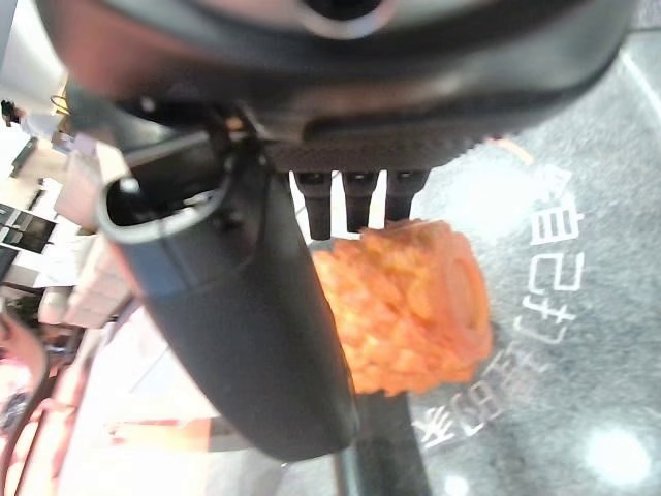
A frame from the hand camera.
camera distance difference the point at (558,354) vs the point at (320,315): 6.1 cm
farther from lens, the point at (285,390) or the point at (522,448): the point at (522,448)
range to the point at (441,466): 14.9 cm
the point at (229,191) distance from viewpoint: 4.7 cm
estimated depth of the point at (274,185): 5.5 cm
